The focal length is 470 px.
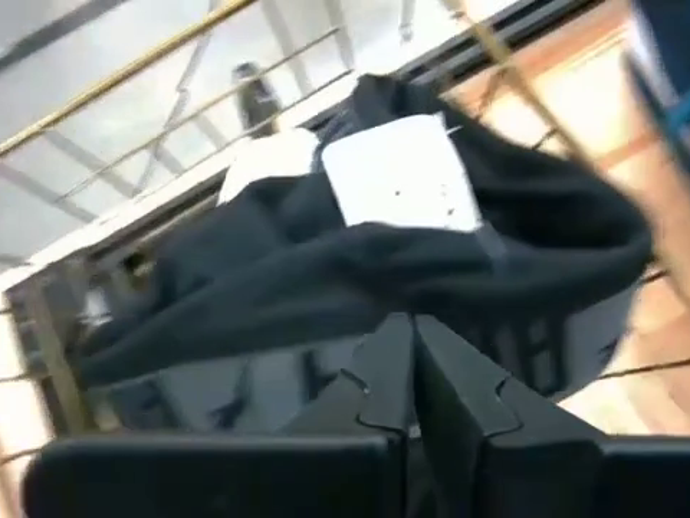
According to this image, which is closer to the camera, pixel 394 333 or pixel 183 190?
pixel 394 333

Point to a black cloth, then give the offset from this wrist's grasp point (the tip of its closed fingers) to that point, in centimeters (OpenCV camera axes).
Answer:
(334, 246), offset (-1.8, -2.3, 2.0)

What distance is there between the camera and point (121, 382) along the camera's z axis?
147 millimetres

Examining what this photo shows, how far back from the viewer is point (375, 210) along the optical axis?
0.141 metres

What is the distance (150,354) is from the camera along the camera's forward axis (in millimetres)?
141

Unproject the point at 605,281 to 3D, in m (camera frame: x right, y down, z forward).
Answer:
(0.067, 0.006, 0.115)

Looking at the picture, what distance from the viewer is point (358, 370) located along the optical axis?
7.5 centimetres

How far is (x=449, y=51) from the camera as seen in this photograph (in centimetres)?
28.7

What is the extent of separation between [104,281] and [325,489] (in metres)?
0.292

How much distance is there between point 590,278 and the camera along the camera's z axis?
11.5 cm

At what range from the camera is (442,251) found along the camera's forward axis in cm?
12.2

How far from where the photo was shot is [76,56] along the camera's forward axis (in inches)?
58.69

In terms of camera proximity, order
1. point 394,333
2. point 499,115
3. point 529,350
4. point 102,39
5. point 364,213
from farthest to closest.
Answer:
point 102,39, point 499,115, point 364,213, point 529,350, point 394,333

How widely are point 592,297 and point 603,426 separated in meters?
0.158

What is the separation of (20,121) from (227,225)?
1685mm

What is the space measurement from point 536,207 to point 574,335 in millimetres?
42

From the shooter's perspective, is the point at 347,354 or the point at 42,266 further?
the point at 42,266

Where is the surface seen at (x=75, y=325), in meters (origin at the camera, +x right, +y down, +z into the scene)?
(-0.163, 0.041, 0.287)
